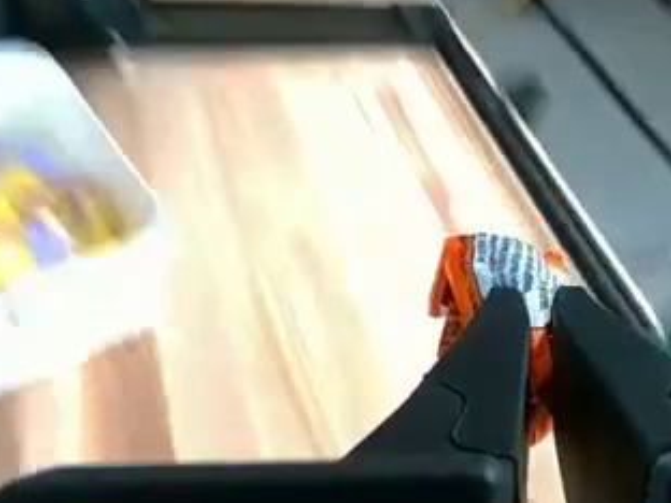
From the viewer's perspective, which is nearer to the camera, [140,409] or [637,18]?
[140,409]

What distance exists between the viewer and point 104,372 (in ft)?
1.470

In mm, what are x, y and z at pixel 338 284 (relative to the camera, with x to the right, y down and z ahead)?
(5, 23, 513)

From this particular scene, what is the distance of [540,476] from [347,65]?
435 millimetres

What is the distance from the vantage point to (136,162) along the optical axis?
22.30 inches

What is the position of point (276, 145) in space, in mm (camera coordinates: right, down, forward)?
(-46, -90, 602)

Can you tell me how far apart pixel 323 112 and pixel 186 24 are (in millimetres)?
158

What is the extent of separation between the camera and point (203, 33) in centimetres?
67.1

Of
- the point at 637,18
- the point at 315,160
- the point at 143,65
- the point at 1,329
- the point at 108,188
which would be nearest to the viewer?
the point at 1,329

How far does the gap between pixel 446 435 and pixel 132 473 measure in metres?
0.032

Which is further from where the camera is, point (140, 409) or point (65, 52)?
point (65, 52)

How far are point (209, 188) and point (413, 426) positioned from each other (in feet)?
1.661

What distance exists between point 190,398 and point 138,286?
0.074m

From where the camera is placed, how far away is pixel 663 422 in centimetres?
6.1

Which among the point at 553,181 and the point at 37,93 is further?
the point at 553,181

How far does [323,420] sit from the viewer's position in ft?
1.458

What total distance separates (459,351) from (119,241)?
0.400 metres

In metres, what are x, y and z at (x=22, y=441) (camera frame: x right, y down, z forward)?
(-0.161, 0.099, 0.417)

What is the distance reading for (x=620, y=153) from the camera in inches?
83.26

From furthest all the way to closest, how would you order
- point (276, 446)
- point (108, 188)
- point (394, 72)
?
point (394, 72)
point (108, 188)
point (276, 446)

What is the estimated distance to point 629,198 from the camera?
1.974 m

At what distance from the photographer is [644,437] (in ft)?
0.194

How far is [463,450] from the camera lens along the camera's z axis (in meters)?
0.060
